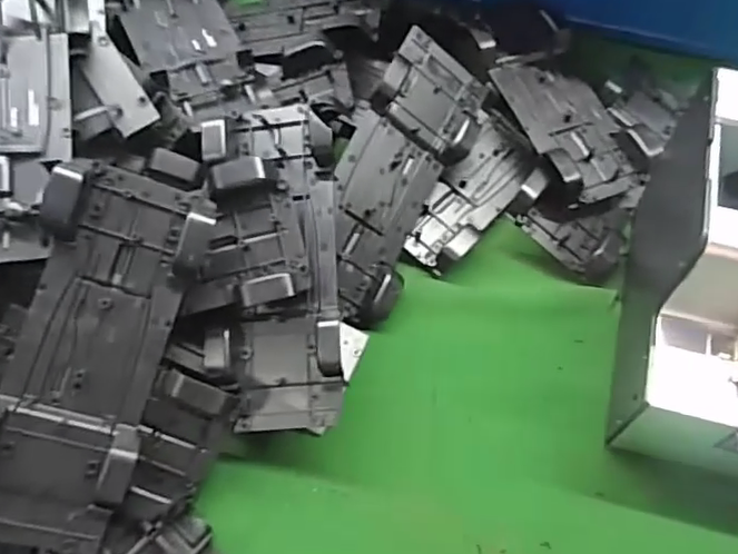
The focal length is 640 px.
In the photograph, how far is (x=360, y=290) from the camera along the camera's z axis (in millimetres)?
425

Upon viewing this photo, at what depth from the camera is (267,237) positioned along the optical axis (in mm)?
370

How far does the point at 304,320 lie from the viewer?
36.6 centimetres

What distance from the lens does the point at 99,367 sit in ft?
1.134

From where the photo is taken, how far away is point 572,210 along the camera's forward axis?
0.425 m

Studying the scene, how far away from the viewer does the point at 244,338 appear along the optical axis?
14.77 inches

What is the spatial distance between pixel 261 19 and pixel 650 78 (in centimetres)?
31.4

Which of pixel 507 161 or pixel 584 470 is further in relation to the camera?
pixel 507 161

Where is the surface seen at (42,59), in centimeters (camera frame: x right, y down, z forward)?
(-17.9, -12.0, 37.3)

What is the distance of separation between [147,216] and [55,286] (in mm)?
59

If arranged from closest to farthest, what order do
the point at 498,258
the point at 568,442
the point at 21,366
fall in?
the point at 21,366, the point at 568,442, the point at 498,258

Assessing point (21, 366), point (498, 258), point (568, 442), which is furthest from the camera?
point (498, 258)

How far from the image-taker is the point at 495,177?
0.471 metres

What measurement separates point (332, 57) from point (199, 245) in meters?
0.189

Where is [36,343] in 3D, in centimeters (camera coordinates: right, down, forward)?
(-16.9, 3.5, 34.1)

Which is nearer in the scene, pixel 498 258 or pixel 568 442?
pixel 568 442

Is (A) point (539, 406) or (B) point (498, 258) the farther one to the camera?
(B) point (498, 258)

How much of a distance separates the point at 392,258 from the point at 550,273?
111 millimetres

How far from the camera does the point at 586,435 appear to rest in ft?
1.239

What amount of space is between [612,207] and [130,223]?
320mm

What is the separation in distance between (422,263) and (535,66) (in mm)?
180

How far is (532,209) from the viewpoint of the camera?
437mm

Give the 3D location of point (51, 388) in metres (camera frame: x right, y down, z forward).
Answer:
(-0.162, 0.059, 0.341)
